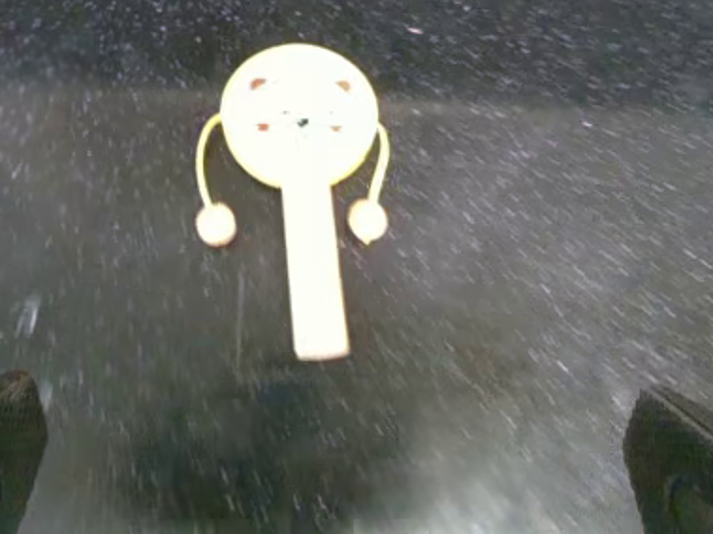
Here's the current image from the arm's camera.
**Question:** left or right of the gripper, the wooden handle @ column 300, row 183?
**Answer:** left

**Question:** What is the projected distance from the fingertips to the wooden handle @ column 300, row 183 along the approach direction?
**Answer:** 8.7 cm

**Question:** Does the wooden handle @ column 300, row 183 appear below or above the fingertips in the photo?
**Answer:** above

